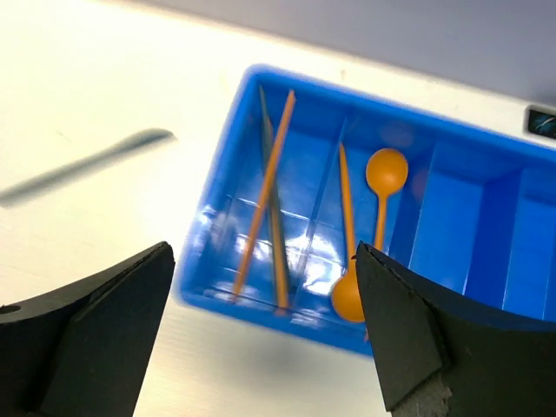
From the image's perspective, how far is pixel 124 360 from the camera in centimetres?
10.3

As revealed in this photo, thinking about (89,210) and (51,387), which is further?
(89,210)

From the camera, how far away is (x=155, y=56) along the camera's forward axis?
1.228 feet

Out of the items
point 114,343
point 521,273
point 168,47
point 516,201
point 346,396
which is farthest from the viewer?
point 168,47

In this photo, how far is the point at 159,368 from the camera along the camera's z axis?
1.044 ft

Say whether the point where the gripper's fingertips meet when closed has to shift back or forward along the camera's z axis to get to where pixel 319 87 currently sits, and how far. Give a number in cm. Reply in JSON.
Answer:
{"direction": "forward", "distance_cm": 13.2}

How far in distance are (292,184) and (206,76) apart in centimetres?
15.5

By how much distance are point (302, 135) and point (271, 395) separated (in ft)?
0.846

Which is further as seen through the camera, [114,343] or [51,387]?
[114,343]

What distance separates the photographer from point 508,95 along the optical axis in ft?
1.233

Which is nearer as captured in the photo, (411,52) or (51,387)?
(51,387)

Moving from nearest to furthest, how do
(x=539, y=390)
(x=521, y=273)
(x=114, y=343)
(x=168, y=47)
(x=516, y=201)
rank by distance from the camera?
(x=539, y=390)
(x=114, y=343)
(x=516, y=201)
(x=521, y=273)
(x=168, y=47)

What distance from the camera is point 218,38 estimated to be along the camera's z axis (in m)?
0.381

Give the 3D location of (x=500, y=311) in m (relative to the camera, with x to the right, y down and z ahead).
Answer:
(0.053, 0.023, 0.081)

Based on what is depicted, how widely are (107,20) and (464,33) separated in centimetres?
37.7

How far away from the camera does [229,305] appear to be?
25.0cm

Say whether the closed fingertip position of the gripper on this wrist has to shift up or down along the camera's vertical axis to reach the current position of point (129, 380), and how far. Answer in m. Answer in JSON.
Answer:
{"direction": "down", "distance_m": 0.036}

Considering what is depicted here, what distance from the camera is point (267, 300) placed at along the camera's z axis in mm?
328

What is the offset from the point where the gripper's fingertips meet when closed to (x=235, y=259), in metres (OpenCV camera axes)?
(-0.035, 0.028, 0.184)

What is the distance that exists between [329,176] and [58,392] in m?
0.286

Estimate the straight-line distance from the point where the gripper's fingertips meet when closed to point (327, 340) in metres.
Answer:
0.133

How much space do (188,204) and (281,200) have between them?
0.095 metres

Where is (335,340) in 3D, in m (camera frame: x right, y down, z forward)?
(0.042, 0.093, 0.249)

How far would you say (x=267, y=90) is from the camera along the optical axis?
0.292m

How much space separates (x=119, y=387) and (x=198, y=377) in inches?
9.51

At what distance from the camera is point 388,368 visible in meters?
0.108

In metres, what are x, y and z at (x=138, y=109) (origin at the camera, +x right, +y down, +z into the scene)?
(-0.150, -0.111, 0.363)
